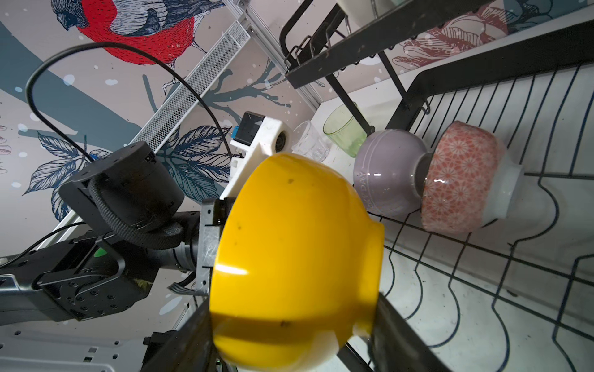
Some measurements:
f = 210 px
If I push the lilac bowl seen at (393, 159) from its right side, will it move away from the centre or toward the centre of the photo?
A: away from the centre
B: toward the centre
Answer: B
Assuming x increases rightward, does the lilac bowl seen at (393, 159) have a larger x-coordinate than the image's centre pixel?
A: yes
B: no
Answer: A
